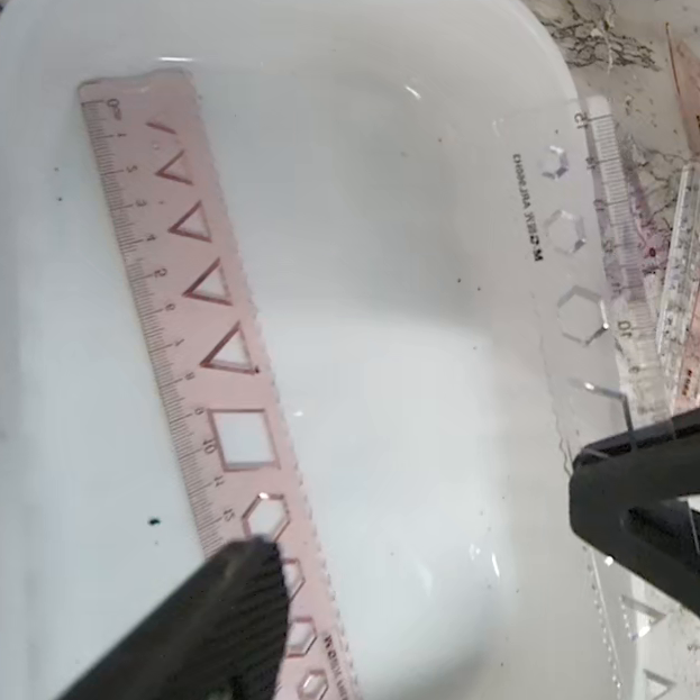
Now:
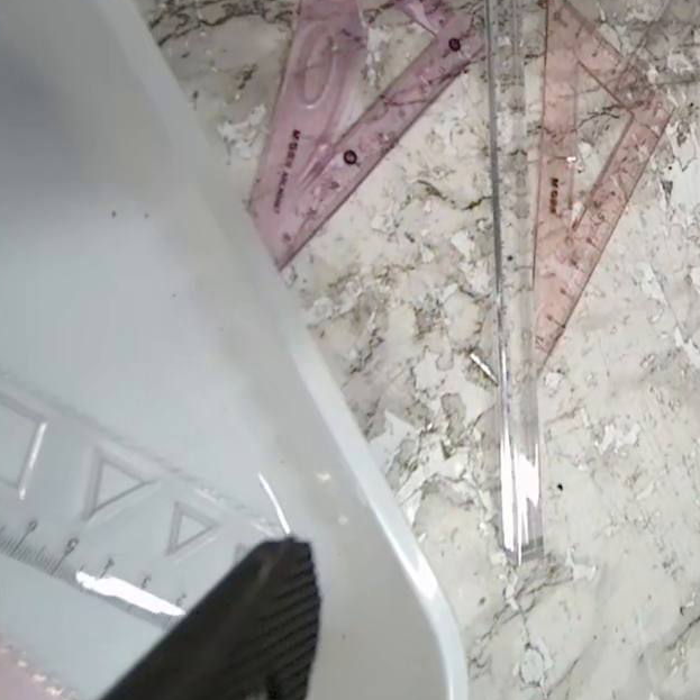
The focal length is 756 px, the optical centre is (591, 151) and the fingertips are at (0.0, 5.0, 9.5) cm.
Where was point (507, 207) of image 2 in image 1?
[661, 377]
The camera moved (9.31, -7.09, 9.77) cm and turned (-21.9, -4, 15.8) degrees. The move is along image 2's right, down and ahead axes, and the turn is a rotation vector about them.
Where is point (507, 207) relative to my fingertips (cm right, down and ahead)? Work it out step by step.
In image 1: (661, 377)
Lens distortion: small
Without the rotation = (661, 377) rotated by (21.9, 4, -15.8) degrees = (730, 52)
Shift in x = 730 - 507 = 223 px
Pixels from centre = 730 - 591 = 139 px
Depth = (focal length * move right - pixels from centre * move ahead) / shift = (756 * 9.31 - 139 * 9.77) / 223 = (7038.36 - 1358.03) / 223 = 5680.33 / 223 = 25.5 cm
Right of the camera = (x - centre x) * depth / focal length = (507 - 591) * 25.5 / 756 = -2.8 cm
Down from the camera = (y - centre y) * depth / focal length = (207 - 151) * 25.5 / 756 = 1.9 cm
Offset = (right, down, depth) - fingertips = (-2.8, 1.9, 25.5) - (0.0, 5.0, 9.5) = (-2.8, -3.1, 16.0) cm
Between the fingers? no
